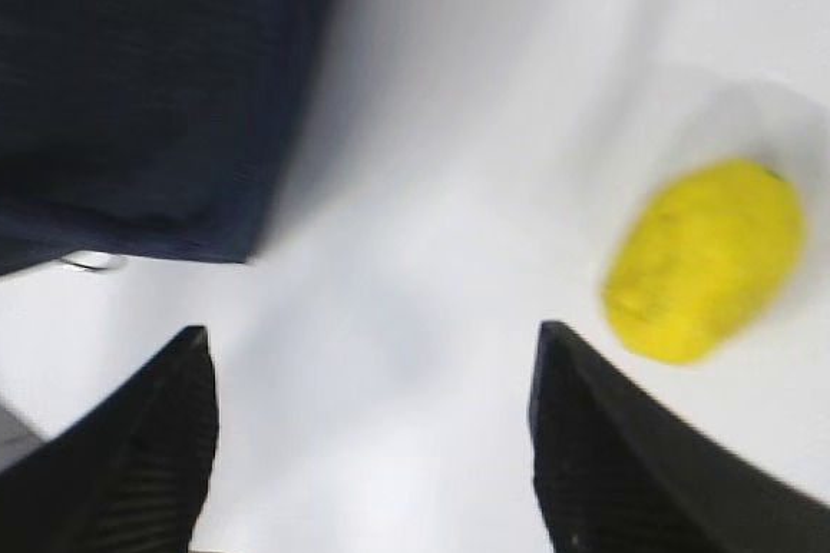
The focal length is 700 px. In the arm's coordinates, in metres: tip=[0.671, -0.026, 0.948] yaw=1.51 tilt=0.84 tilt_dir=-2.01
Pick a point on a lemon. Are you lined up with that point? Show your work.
Lemon: at (703, 258)
Spot straight below the gripper: (680, 260)
Gap right in the image ≈ 0.007 m
Gap up in the image ≈ 0.001 m
Image right, in the arm's axes = (cos(yaw), sin(yaw)) = (cos(1.51), sin(1.51)) = (0.061, 0.998)
Image up, in the arm's axes = (-sin(yaw), cos(yaw)) = (-0.998, 0.061)
Move = gap right × image right + gap up × image up = 0.007 × (0.061, 0.998) + 0.001 × (-0.998, 0.061) = (-0.001, 0.007) m
Target = tip + move = (0.671, -0.026) + (-0.001, 0.007) = (0.670, -0.019) m
Distance to move = √((-0.001)² + 0.007²) = 0.007 m
Lined up (within 0.02 m)? 0.007 < 0.02, so yes
